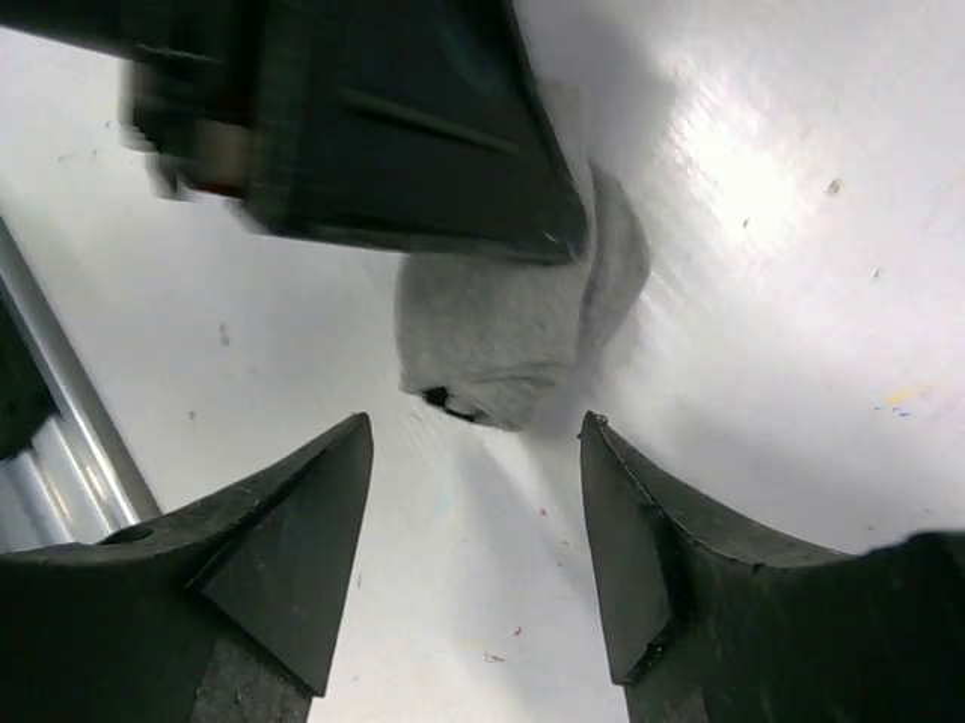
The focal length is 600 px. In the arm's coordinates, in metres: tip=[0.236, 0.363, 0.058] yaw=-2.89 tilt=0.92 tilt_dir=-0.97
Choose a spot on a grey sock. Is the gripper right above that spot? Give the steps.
Grey sock: at (499, 341)
Going straight down, the gripper lands at: (495, 425)
Error right in the image ~ 0.005 m
Error up in the image ~ 0.023 m
Image right, in the arm's axes = (cos(yaw), sin(yaw)) = (cos(-2.89), sin(-2.89)) = (-0.969, -0.249)
Image up, in the arm's axes = (-sin(yaw), cos(yaw)) = (0.249, -0.969)
Move = error right * image right + error up * image up = 0.005 * (-0.969, -0.249) + 0.023 * (0.249, -0.969) = (0.001, -0.024) m
Goal = tip + move = (0.236, 0.363) + (0.001, -0.024) = (0.237, 0.339) m
Length of the move = sqrt(0.001**2 + (-0.024)**2) = 0.024 m
Lined up (within 0.02 m)? 0.024 >= 0.02, so no
